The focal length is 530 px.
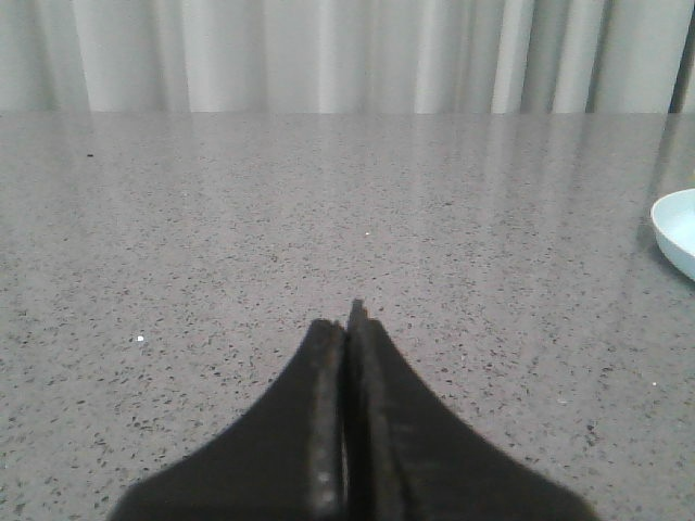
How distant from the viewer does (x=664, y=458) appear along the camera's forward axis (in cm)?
19.1

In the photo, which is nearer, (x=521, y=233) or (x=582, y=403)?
(x=582, y=403)

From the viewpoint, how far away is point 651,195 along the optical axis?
1.431 ft

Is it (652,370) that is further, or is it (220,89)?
(220,89)

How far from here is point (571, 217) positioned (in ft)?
1.296

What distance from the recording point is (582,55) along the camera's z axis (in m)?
0.711

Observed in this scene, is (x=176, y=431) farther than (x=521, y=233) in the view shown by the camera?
No

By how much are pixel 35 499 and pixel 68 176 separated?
362 mm

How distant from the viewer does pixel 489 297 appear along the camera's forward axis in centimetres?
29.1

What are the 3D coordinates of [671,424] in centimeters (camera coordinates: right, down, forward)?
(12.5, 7.3, 20.7)

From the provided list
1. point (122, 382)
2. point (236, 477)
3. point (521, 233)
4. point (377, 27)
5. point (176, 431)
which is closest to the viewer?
point (236, 477)

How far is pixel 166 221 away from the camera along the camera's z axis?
384mm

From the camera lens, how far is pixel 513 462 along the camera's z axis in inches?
2.64

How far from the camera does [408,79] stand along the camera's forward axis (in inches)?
28.67

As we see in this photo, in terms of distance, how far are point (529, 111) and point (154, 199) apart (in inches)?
21.52

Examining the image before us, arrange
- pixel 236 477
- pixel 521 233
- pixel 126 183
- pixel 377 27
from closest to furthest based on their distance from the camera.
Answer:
pixel 236 477
pixel 521 233
pixel 126 183
pixel 377 27

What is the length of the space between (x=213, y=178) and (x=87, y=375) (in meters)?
0.265

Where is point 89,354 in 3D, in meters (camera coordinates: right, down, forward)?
(-0.118, 0.054, 0.245)

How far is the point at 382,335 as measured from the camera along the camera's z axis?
0.109 metres

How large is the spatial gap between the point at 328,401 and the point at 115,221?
0.345 m

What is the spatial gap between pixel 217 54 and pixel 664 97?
602 millimetres

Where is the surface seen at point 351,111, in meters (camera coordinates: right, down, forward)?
(0.004, -0.175, 0.744)

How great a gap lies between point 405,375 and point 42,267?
0.980 ft
